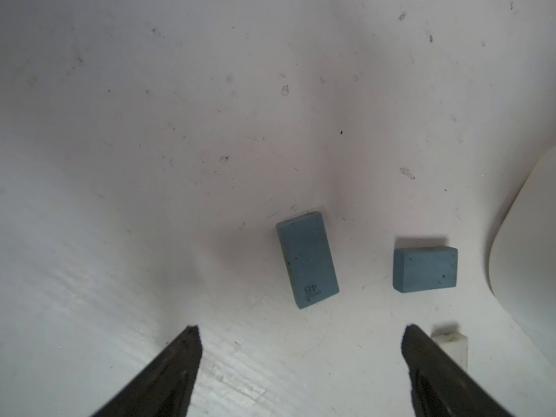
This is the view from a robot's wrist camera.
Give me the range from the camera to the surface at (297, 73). 126 millimeters
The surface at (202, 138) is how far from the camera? 118 millimeters
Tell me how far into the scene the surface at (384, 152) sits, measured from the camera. 141 millimeters
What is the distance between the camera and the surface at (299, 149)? 129 millimeters
